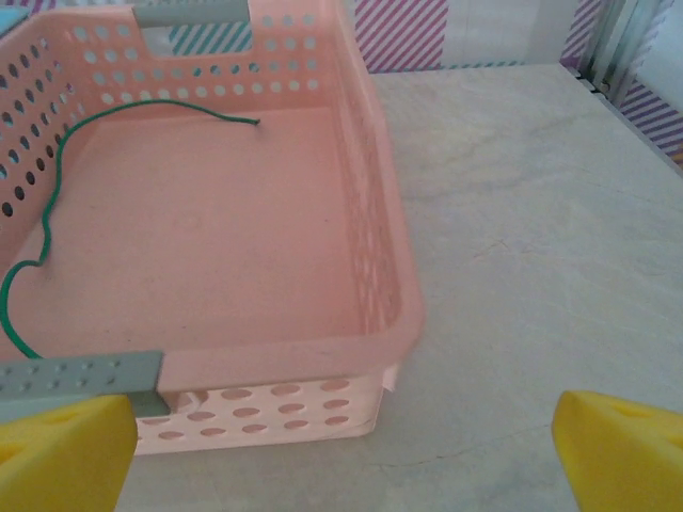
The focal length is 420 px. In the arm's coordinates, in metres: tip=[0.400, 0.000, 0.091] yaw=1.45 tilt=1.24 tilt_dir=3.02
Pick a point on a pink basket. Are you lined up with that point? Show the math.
Pink basket: at (395, 268)
Going straight down, the gripper lands at: (346, 510)
Offset right in the image ≈ 0.016 m
Offset up in the image ≈ 0.044 m
Image right, in the arm's axes = (cos(yaw), sin(yaw)) = (cos(1.45), sin(1.45)) = (0.121, 0.993)
Image up, in the arm's axes = (-sin(yaw), cos(yaw)) = (-0.993, 0.121)
Move = offset right × image right + offset up × image up = 0.016 × (0.121, 0.993) + 0.044 × (-0.993, 0.121) = (-0.042, 0.021) m
Goal = tip + move = (0.400, 0.000) + (-0.042, 0.021) = (0.358, 0.021) m
Distance to move = √((-0.042)² + 0.021²) = 0.047 m
Lined up (within 0.02 m)? 0.047 ≥ 0.02, so no
